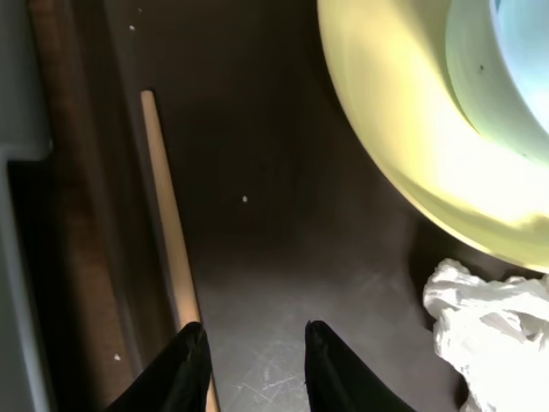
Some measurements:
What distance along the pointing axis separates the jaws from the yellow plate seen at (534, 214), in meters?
0.047 meters
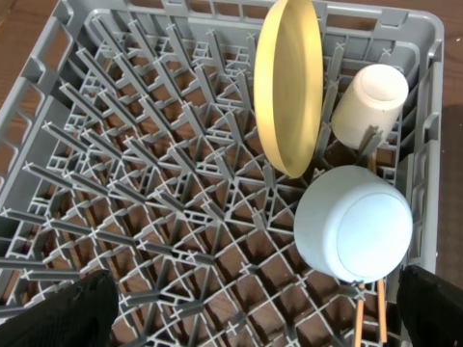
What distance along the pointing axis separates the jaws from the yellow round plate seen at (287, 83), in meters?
0.281 meters
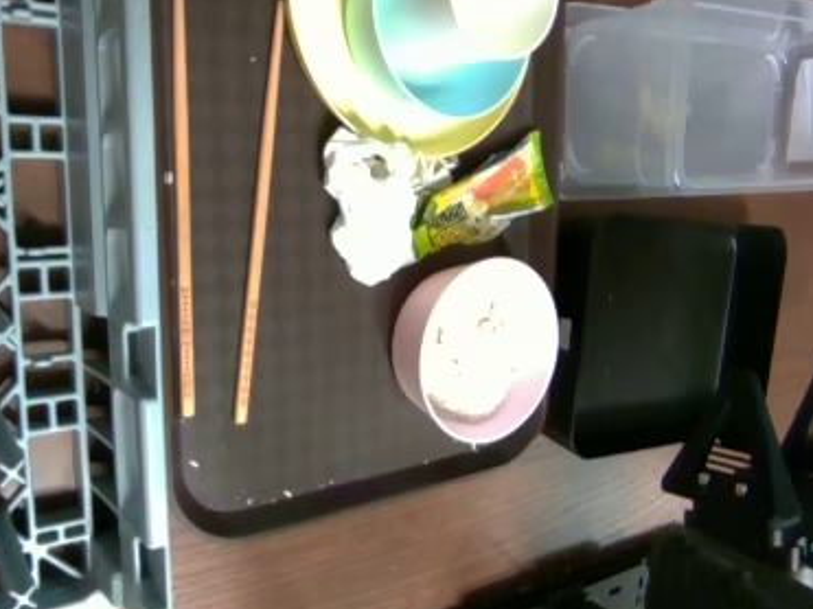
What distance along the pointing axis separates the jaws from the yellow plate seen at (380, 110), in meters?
0.360 meters
